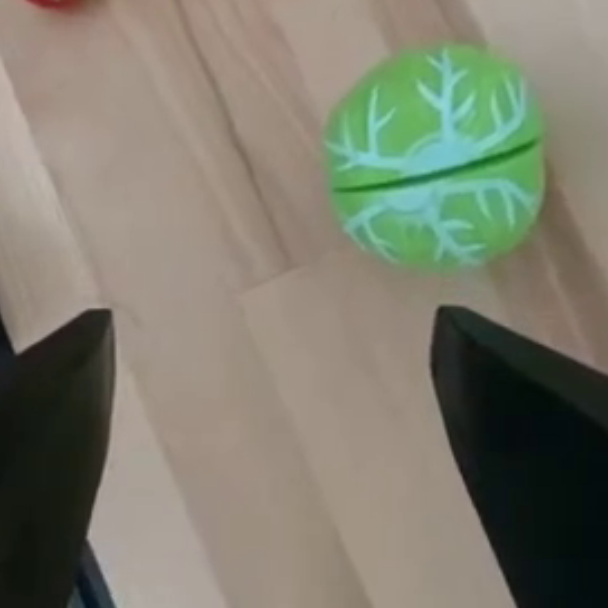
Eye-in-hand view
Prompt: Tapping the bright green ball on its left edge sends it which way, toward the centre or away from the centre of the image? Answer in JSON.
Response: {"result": "away from the centre"}

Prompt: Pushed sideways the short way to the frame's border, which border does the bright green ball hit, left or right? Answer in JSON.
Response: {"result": "right"}

